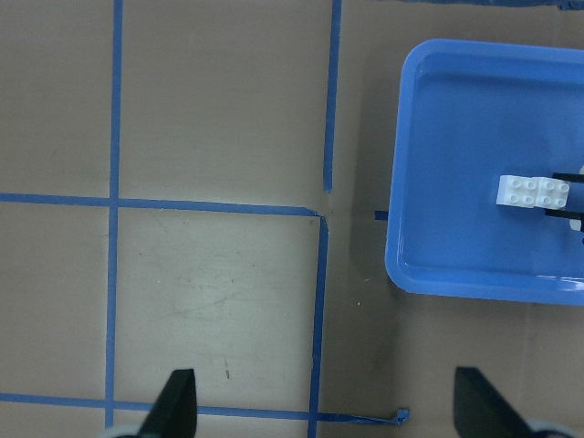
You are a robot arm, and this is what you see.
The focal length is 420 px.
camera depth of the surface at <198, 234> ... 484 millimetres
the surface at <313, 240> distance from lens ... 482 millimetres
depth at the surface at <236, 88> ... 471 millimetres
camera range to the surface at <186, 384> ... 132 millimetres
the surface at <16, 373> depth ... 500 millimetres
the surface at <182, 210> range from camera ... 482 millimetres
